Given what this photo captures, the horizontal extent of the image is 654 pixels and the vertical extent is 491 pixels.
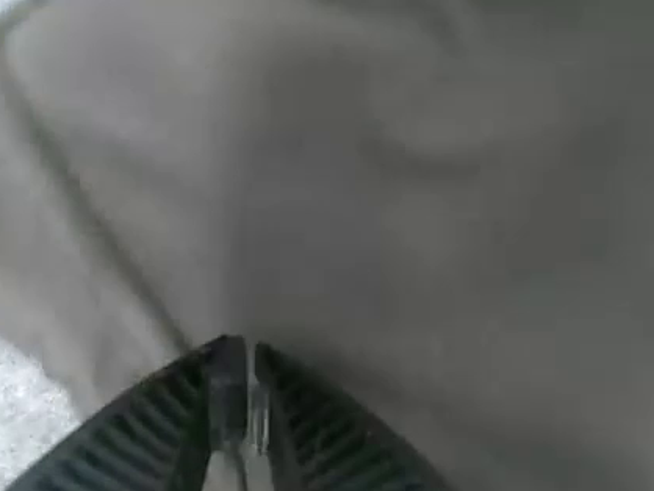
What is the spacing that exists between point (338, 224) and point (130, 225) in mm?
49

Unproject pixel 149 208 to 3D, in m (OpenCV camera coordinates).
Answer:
(-0.041, -0.008, 0.159)

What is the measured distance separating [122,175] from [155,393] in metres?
0.062

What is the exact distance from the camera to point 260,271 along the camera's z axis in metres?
0.160

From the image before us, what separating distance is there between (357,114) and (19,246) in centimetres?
8.6

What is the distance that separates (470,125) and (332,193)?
0.032 metres

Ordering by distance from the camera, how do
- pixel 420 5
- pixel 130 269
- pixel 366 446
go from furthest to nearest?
pixel 130 269 > pixel 420 5 > pixel 366 446

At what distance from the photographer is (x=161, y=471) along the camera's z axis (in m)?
0.096

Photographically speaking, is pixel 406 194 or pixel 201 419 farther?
pixel 406 194

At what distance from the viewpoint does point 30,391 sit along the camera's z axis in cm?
20.2

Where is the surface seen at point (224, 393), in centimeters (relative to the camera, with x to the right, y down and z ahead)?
(-1.7, 2.5, 11.9)

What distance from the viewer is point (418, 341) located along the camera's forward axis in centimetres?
16.1

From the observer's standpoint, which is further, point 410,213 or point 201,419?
point 410,213

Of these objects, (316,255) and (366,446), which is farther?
(316,255)

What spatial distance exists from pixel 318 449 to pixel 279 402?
0.014m

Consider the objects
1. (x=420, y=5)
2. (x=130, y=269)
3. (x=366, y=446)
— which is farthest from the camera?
(x=130, y=269)

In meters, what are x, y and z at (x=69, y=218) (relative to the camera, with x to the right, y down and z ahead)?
(-0.059, -0.006, 0.160)

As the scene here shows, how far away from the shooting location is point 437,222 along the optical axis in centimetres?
15.4

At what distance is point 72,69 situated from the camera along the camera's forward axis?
0.147 metres

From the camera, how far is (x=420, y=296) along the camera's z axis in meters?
0.158

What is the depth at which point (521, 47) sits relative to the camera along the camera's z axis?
14.2cm

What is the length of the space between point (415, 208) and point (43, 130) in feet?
0.275

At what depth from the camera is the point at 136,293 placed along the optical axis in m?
0.166
